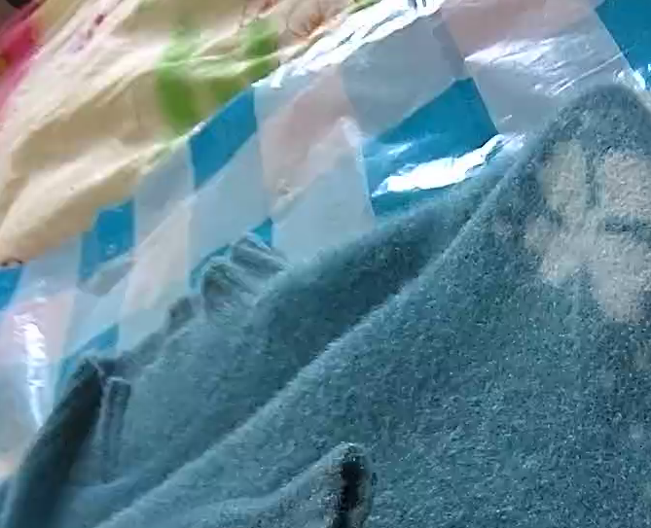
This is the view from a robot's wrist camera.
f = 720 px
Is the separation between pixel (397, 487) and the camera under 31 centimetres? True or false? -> True
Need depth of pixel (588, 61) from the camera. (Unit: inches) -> 9.2 inches
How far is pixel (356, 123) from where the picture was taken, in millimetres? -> 298 millimetres
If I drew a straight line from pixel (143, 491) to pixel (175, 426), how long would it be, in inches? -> 1.1 inches
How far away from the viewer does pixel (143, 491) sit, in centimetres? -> 26.0 centimetres
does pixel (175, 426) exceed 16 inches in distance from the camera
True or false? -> False
